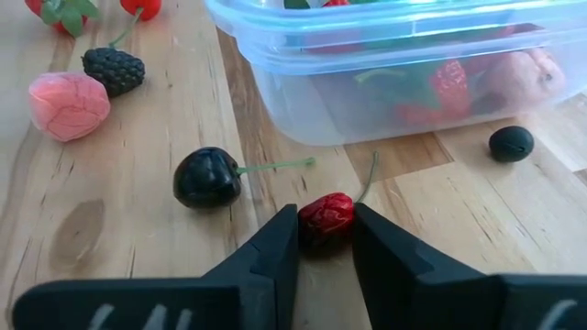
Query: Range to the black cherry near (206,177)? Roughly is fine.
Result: Maybe 10 centimeters.
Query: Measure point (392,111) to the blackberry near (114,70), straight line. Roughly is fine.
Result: Somewhere around 13 centimeters.
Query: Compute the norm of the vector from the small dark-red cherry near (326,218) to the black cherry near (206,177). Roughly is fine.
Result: It's about 4 centimeters.
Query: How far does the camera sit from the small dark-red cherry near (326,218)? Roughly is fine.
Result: Maybe 10 centimeters.
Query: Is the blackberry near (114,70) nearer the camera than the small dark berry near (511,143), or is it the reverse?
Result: The small dark berry is the nearer one.
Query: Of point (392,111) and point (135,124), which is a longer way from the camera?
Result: I think point (135,124).
